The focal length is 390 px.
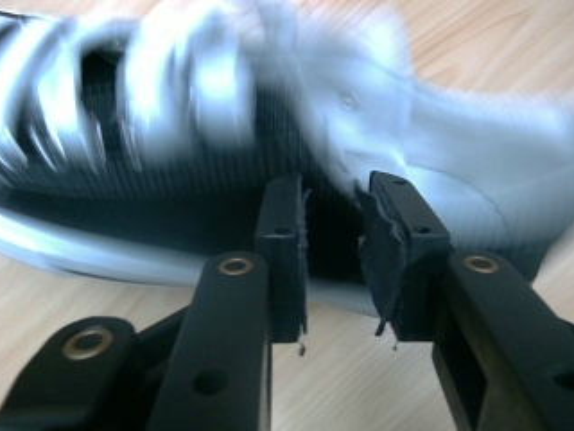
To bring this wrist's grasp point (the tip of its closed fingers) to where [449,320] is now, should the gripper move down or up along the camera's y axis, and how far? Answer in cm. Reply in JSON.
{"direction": "down", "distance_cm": 2.5}

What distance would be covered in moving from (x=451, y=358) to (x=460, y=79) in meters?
0.153

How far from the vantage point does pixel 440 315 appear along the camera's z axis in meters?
0.079

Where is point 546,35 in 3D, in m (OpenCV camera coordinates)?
(0.128, -0.089, 0.183)

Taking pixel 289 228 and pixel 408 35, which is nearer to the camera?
pixel 289 228

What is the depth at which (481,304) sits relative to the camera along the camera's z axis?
0.205 ft

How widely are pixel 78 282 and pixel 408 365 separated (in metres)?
0.152

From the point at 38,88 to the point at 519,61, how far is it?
206mm

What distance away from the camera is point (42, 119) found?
0.135 m

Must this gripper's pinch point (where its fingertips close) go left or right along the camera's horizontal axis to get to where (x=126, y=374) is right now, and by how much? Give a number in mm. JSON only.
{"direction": "left", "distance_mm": 35}

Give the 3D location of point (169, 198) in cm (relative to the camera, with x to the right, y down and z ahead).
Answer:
(-4.5, -0.7, 15.4)

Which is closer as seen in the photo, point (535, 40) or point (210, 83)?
point (210, 83)

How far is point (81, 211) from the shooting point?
0.154 metres

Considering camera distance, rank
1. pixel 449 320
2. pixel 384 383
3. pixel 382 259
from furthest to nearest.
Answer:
pixel 384 383, pixel 382 259, pixel 449 320

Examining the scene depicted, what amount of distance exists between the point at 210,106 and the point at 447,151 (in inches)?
4.17

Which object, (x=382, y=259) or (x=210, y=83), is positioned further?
(x=210, y=83)

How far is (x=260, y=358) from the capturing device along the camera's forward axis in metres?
0.056

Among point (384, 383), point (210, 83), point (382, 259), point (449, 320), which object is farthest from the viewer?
point (384, 383)

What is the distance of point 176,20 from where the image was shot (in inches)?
7.37

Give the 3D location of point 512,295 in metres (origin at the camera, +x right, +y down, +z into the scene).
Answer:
(0.039, 0.014, 0.065)

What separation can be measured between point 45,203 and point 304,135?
0.101 meters

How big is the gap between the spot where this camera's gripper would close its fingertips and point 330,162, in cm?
3.5

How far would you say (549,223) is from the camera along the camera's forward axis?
0.169m

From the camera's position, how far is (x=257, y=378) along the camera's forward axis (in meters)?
0.053

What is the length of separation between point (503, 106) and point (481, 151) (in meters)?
0.027

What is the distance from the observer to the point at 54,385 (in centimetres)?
5.4

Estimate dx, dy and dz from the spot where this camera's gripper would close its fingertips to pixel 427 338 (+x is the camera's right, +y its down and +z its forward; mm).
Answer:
(20, 32, -22)
